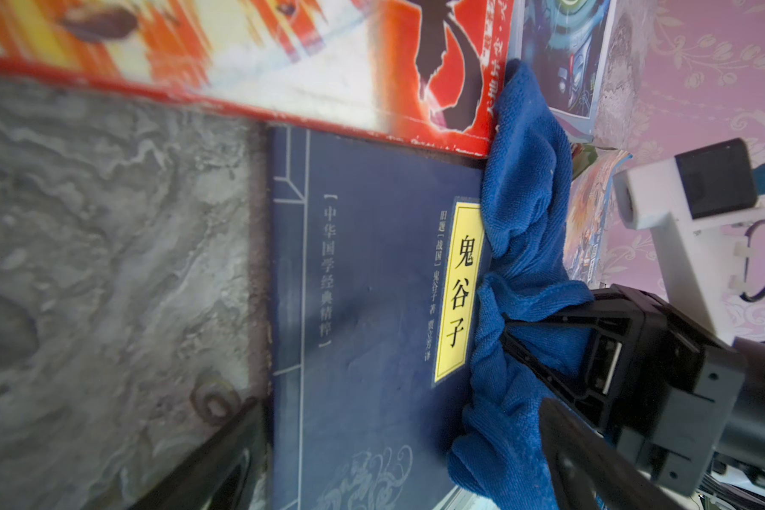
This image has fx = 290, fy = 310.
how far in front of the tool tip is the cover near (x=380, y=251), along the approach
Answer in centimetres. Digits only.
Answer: 4.0
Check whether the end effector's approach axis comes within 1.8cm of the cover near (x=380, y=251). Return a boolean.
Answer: false
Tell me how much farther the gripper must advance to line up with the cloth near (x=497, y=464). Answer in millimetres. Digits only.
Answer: 26
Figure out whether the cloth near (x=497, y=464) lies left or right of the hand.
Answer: right
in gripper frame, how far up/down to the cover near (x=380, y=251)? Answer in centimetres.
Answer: up: 3.6
